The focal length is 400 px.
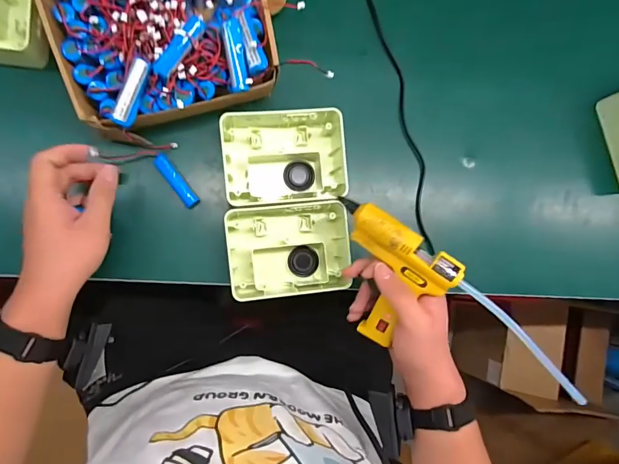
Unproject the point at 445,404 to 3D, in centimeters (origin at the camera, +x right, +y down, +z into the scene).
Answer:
(13.6, 17.4, 39.7)

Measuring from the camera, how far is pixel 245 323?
599 millimetres

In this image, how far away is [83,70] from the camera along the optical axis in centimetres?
39.8

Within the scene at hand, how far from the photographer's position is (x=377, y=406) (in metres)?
0.430

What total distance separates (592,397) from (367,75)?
42.40 inches

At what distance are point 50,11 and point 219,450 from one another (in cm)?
44.6

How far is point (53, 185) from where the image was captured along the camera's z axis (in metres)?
0.383

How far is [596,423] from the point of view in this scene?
3.195 ft

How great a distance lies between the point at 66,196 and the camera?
39.8cm

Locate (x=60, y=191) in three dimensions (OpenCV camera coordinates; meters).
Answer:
(-0.249, -0.040, 0.388)

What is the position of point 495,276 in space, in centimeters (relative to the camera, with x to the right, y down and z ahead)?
(41.2, 10.2, 90.3)

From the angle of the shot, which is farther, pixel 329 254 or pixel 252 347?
pixel 252 347

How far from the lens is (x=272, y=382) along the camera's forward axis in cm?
47.2

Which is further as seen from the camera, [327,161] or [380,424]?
[327,161]

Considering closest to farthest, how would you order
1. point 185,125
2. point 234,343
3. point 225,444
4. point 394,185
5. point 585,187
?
1. point 225,444
2. point 185,125
3. point 394,185
4. point 234,343
5. point 585,187

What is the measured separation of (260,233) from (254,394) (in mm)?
188

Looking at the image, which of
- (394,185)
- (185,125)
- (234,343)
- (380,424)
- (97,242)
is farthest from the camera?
(234,343)

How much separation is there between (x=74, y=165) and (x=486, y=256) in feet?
2.549

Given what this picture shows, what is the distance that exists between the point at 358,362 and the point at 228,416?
0.263m

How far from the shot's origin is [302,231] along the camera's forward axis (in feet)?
1.653

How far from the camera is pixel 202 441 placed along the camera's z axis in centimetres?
34.6

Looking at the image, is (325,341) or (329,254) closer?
(329,254)

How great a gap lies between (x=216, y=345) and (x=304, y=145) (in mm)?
318
